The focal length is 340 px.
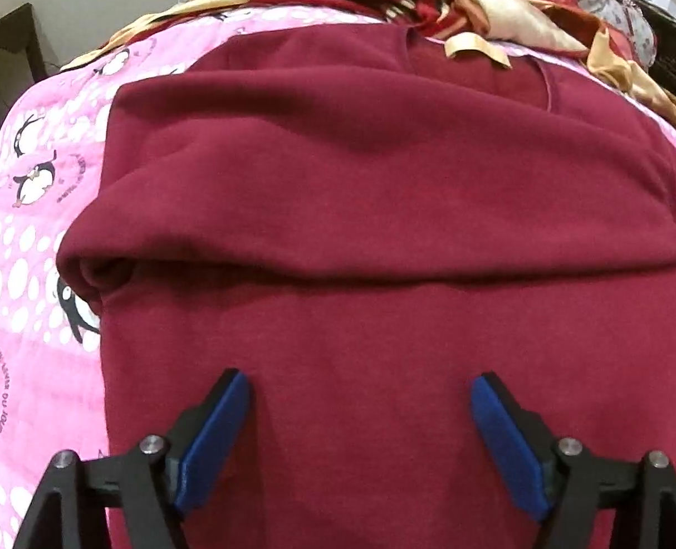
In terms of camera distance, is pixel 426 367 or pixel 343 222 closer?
pixel 426 367

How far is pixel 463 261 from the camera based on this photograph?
13.3 centimetres

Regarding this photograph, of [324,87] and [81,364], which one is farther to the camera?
[324,87]

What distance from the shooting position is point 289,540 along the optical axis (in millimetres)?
88

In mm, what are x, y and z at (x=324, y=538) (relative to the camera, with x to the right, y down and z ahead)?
(-6, 88, 89)

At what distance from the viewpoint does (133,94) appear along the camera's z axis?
15.3cm

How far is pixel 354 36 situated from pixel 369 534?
0.26 meters

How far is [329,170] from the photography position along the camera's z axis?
0.498 feet

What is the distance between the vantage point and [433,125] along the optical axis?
0.16m

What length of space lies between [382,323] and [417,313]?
14 mm

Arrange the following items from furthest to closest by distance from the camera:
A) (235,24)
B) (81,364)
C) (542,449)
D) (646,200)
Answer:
(235,24) → (646,200) → (81,364) → (542,449)

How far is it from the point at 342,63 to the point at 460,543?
24.0cm

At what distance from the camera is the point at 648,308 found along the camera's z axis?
0.12 m

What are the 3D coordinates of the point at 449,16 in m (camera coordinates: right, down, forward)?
(0.085, -0.209, 0.206)

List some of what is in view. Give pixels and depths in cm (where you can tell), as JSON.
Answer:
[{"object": "pink penguin-print quilt", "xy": [0, 260]}, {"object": "dark red garment", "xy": [373, 216], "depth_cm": 14.1}]

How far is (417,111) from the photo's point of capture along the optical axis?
0.533ft

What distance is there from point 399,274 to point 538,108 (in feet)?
0.48

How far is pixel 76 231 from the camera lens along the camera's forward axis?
11.1cm
